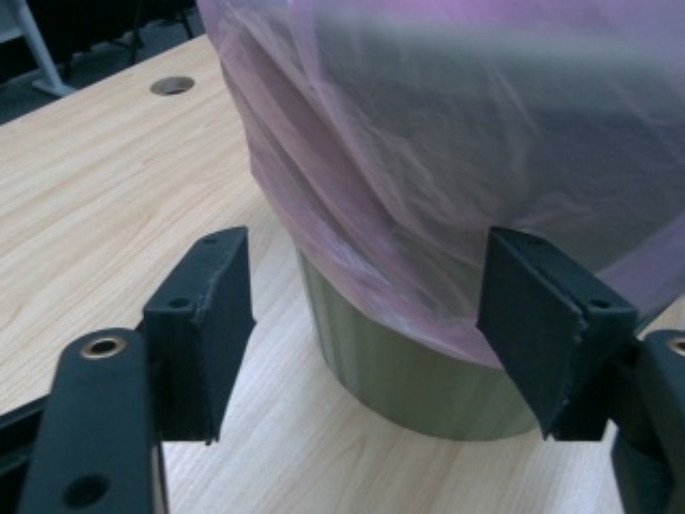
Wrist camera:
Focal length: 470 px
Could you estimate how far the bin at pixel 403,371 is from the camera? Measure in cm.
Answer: 20.0 cm
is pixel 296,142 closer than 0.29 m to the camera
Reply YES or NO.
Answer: YES
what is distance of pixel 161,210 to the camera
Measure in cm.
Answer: 36.0 cm
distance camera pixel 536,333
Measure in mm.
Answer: 86 mm
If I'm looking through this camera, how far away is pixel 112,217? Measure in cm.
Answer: 35.5 cm
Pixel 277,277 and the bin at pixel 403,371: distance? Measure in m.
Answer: 0.135 m
